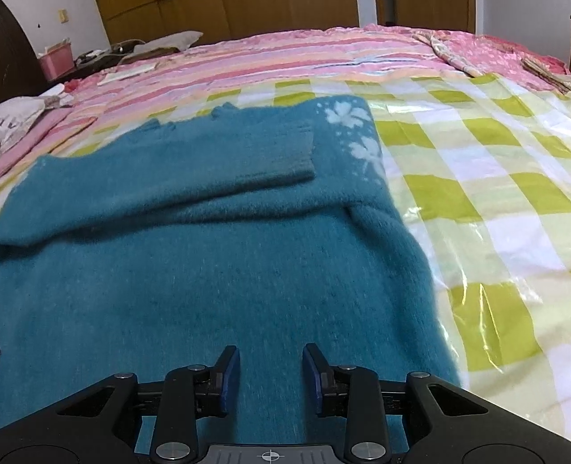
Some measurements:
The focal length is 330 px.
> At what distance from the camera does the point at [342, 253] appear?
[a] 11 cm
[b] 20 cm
[b]
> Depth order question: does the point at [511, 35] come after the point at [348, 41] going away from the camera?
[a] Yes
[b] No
[a]
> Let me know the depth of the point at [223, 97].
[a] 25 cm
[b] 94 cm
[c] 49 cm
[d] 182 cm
[c]
